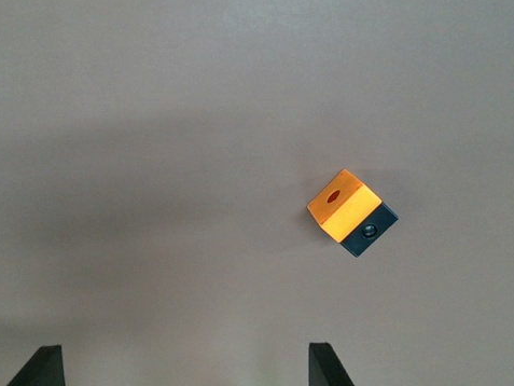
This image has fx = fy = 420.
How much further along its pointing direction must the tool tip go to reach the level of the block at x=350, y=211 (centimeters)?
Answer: 32.5 cm
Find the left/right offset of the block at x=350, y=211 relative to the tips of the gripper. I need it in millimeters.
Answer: 174 mm to the right
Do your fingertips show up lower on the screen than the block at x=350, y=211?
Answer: yes
